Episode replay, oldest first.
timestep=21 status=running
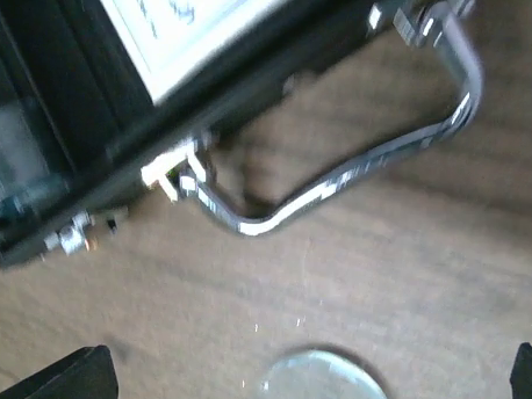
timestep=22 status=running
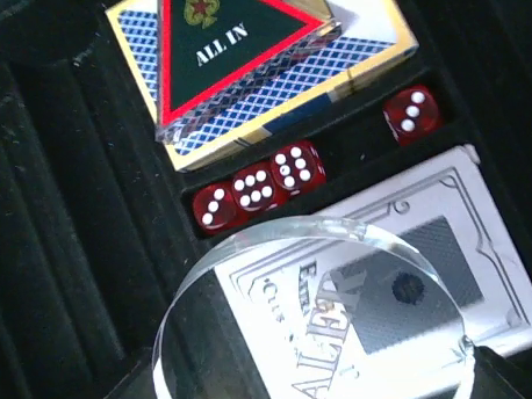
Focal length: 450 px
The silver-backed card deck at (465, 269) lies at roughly 13.2 centimeters from the camera.
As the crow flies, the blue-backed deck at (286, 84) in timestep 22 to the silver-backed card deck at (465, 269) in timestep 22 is 8.2 centimeters.
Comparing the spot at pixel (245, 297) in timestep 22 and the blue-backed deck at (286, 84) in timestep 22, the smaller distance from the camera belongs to the spot at pixel (245, 297) in timestep 22.
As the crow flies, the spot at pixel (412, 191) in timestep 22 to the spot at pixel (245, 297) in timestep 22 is 7.1 centimeters.
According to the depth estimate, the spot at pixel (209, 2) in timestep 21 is 14.5 centimeters from the camera.
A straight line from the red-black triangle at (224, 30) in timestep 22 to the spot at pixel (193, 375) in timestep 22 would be 10.4 centimeters long.
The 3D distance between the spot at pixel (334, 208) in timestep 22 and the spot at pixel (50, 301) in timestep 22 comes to 12.7 centimeters.
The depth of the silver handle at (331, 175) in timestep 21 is 15.3 centimeters.
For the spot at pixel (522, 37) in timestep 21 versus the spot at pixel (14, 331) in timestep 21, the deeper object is the spot at pixel (14, 331) in timestep 21.
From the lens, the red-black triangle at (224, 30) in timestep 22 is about 14.6 centimeters away.
